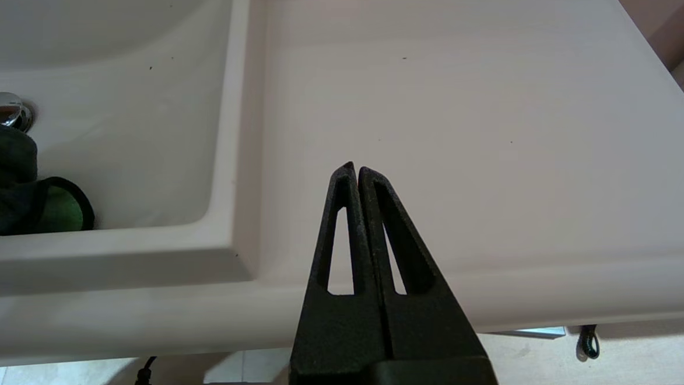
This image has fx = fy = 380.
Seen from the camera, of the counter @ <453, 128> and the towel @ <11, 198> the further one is the counter.
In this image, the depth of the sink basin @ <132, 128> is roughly three hundred sixty-two millimetres.
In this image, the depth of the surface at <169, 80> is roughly three hundred eighty-four millimetres.
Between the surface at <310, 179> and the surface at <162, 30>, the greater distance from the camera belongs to the surface at <162, 30>.
